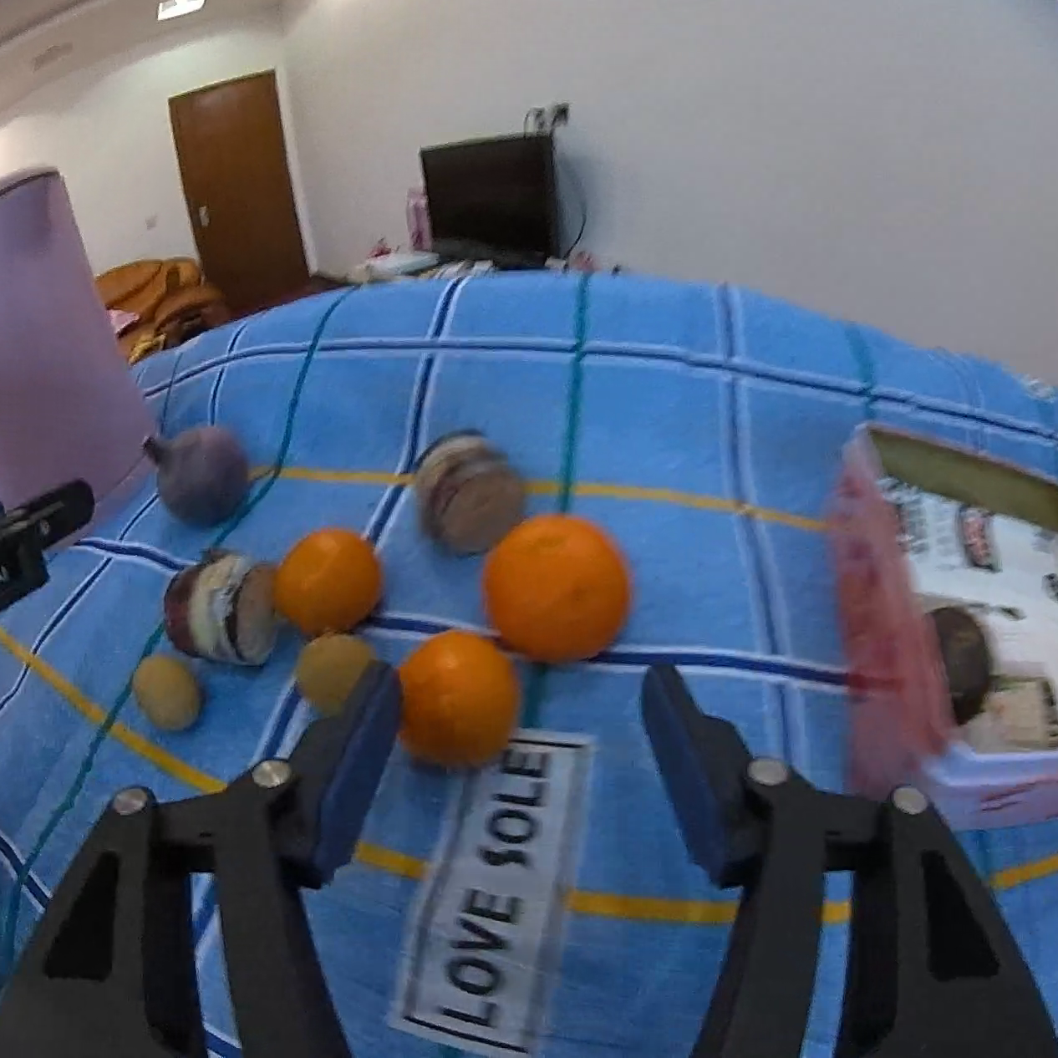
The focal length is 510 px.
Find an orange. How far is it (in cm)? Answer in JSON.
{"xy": [556, 580], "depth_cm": 14.5}
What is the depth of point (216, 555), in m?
0.159
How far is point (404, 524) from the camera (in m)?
0.214
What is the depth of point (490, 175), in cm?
144.8
